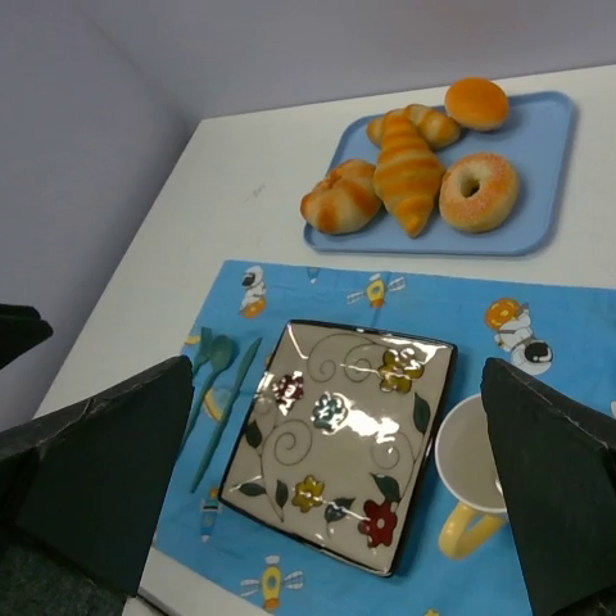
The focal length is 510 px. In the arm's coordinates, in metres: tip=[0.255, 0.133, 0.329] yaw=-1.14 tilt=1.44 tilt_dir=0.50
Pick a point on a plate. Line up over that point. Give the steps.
Plate: at (339, 370)
Where the gripper would land: (540, 519)
Error right in the picture ≈ -0.174 m
Error up in the picture ≈ 0.156 m
Picture right, in the arm's axes = (cos(yaw), sin(yaw)) = (cos(-1.14), sin(-1.14)) = (0.418, -0.909)
Picture up, in the arm's axes = (-sin(yaw), cos(yaw)) = (0.909, 0.418)
Move = error right × picture right + error up × picture up = -0.174 × (0.418, -0.909) + 0.156 × (0.909, 0.418) = (0.069, 0.223) m
Goal = tip + move = (0.255, 0.133) + (0.069, 0.223) = (0.324, 0.356) m
Distance to move = √(0.069² + 0.223²) = 0.233 m
Lined up already (within 0.02 m)? 0.233 ≥ 0.02, so no
